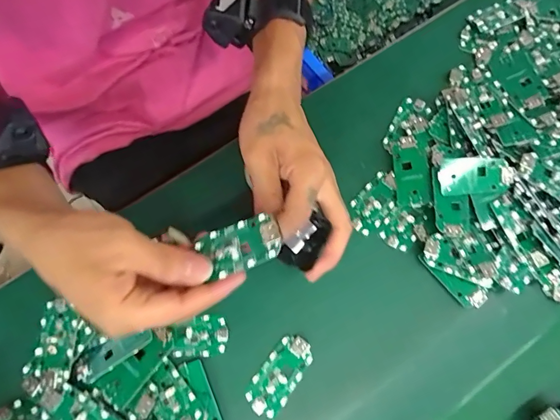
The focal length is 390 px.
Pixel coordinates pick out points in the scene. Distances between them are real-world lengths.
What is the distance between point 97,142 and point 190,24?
0.161 meters

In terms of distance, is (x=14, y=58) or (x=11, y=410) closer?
(x=11, y=410)

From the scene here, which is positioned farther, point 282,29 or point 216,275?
point 282,29

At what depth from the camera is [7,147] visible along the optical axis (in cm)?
28.0

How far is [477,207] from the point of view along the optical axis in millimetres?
334

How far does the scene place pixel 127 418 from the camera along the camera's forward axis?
0.303m

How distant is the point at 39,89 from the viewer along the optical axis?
0.388 m

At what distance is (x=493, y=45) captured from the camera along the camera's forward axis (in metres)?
0.385

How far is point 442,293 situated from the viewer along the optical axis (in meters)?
0.334

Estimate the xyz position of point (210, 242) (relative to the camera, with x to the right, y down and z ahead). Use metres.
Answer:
(-0.047, 0.022, 0.268)

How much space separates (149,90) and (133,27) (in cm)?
6.2

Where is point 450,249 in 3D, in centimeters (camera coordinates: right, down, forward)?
(14.7, 3.4, 32.9)

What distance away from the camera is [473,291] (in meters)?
0.323

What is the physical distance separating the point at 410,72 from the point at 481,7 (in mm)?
111

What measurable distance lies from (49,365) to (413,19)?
836 millimetres

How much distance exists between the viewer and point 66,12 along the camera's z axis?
0.296m

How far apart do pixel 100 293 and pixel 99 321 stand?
1.7 cm

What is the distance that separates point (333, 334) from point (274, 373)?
2.60 inches

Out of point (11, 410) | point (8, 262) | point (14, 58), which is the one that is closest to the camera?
point (11, 410)

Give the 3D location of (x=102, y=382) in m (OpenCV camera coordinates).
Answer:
(-0.136, 0.133, 0.305)

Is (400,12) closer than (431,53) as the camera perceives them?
No

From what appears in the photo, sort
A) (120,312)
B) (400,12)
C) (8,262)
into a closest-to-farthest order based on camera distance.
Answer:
(120,312) < (8,262) < (400,12)

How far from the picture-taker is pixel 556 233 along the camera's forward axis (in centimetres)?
32.3
